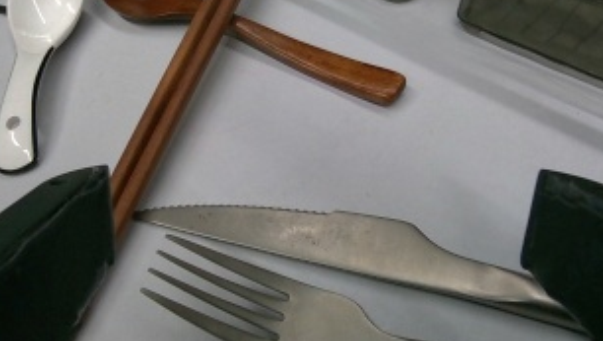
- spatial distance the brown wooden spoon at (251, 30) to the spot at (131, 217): 10cm
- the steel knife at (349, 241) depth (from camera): 14cm
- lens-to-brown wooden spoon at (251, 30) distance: 19cm
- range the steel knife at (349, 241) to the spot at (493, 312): 4cm
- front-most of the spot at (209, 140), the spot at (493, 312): The spot at (493, 312)
